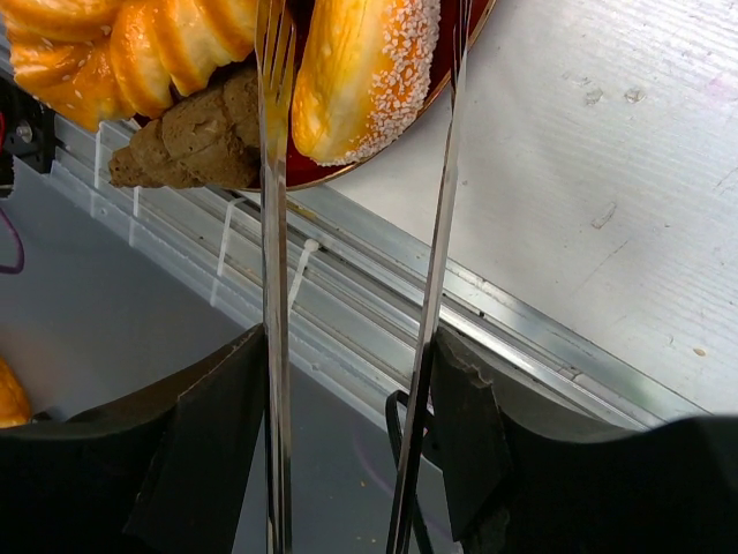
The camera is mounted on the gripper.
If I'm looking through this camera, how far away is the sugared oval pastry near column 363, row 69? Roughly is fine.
17 centimeters

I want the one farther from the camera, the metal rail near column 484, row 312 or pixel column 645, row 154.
The metal rail near column 484, row 312

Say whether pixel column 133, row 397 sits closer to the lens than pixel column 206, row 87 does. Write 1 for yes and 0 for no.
1

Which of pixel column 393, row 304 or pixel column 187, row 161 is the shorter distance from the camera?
Pixel column 187, row 161

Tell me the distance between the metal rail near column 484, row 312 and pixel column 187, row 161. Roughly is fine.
18 centimeters

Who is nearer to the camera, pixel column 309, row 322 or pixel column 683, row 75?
Pixel column 683, row 75

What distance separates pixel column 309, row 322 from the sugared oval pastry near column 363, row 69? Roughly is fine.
19 centimeters

